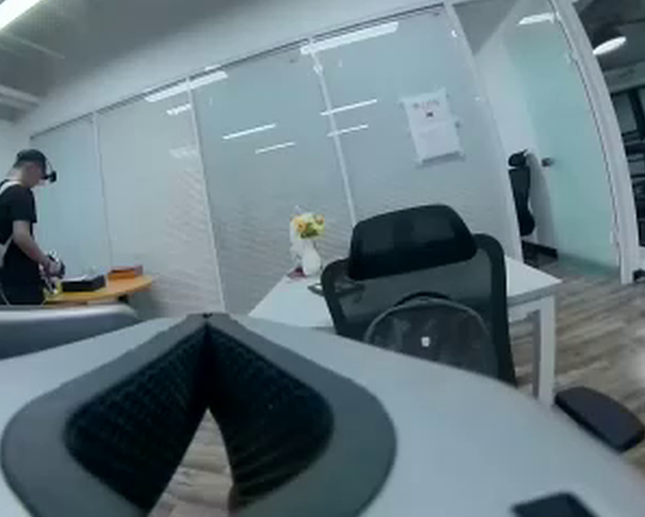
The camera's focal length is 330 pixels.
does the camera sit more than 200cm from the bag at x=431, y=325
No
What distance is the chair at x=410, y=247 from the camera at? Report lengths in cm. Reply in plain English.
Its depth is about 98cm.
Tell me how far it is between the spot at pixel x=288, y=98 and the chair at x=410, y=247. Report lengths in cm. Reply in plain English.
Best guess: 177cm.
